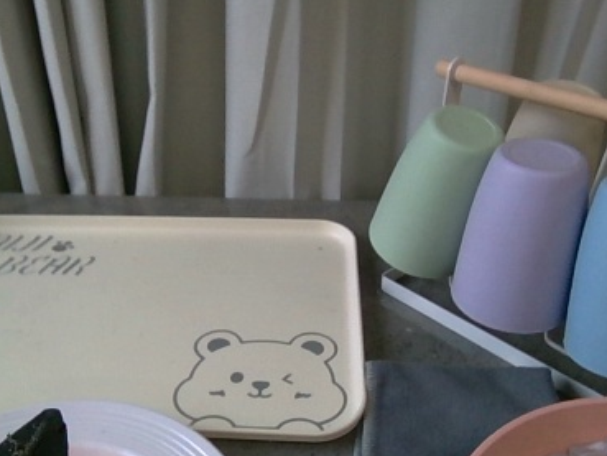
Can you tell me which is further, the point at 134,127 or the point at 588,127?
the point at 134,127

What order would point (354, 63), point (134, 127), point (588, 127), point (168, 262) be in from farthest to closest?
point (134, 127) > point (354, 63) > point (168, 262) > point (588, 127)

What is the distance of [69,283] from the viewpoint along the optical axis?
0.555m

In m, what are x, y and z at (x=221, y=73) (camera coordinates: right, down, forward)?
(-0.081, -0.150, 0.652)

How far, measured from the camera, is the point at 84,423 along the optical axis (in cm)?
37.3

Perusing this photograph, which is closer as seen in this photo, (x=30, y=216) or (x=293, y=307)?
(x=293, y=307)

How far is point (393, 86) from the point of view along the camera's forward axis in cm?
65.6

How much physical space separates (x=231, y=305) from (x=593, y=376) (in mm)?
269

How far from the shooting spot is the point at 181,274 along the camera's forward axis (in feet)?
1.856

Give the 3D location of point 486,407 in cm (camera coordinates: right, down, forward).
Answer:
(11.4, 11.2, 40.4)

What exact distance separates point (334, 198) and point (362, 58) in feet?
0.473

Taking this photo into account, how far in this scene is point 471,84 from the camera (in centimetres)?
49.7

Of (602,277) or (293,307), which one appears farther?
(293,307)

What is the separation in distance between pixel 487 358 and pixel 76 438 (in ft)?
0.930

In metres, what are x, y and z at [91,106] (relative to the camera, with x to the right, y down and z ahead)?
(-0.210, -0.120, 0.653)

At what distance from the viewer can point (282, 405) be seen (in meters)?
0.421

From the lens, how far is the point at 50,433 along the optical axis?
0.293 feet

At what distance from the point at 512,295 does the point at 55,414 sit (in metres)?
0.349

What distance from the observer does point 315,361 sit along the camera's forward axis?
1.513 feet

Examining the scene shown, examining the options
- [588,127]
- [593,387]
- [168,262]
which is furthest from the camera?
[168,262]

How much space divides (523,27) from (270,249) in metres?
0.293

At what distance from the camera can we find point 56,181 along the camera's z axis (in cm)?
71.4

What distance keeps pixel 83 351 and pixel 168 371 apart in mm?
72
